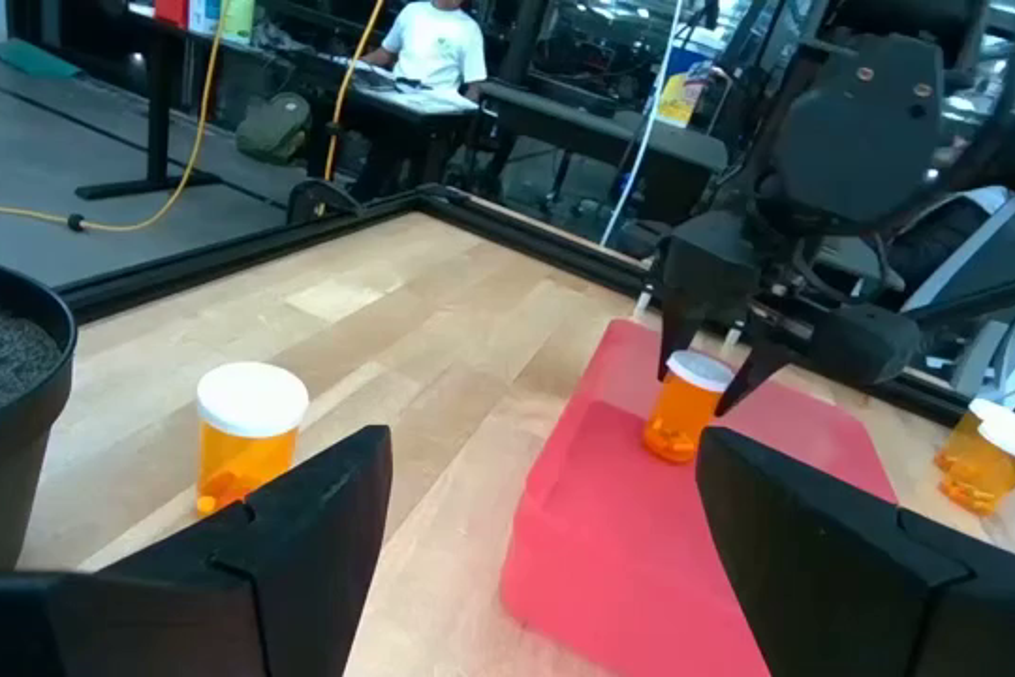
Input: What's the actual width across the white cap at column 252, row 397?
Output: 4.4 centimeters.
